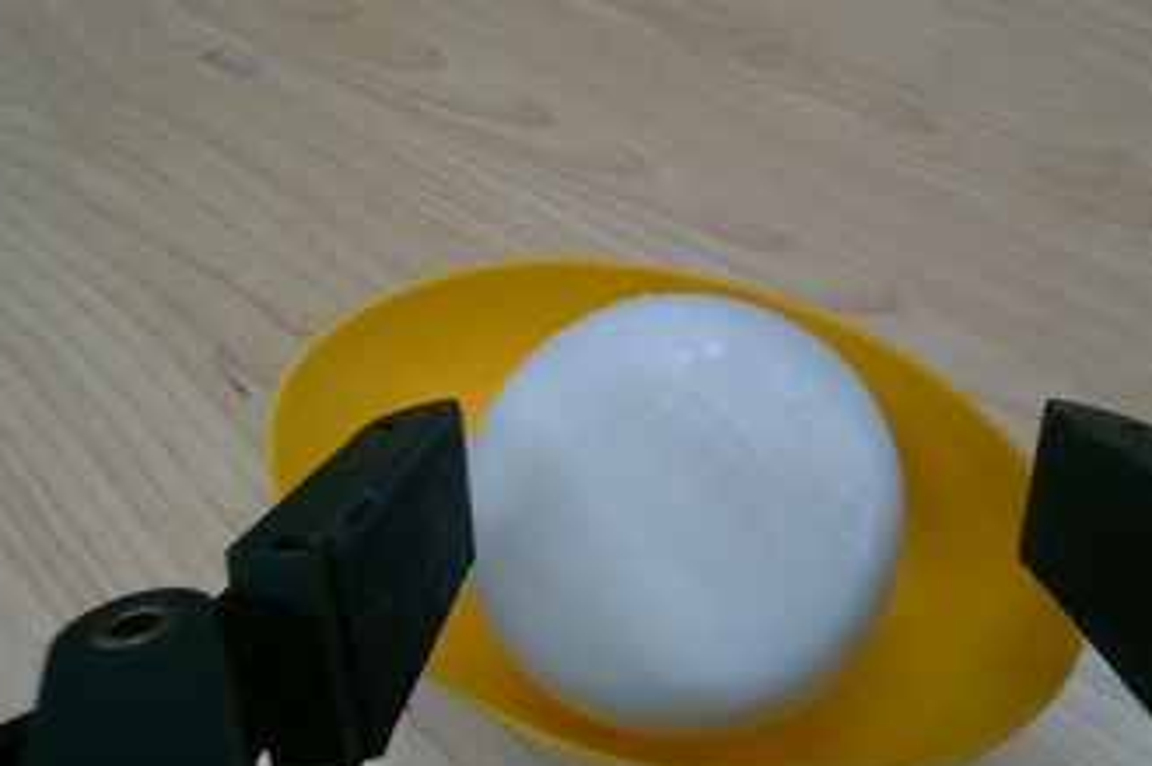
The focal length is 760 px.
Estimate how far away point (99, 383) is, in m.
0.20
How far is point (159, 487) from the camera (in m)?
0.18
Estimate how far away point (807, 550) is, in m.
0.10
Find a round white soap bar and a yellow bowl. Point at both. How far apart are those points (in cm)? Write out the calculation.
Round white soap bar: at (688, 473), depth ~ 10.3 cm
Yellow bowl: at (961, 669), depth ~ 11.1 cm
Gap in the image plane ~ 5.0 cm
Depth gap = 11.1 - 10.3 = 0.8 cm
Total distance = sqrt(gap in the image plane**2 + depth gap**2) = sqrt(5.0**2 + 0.8**2) = 5.1 cm
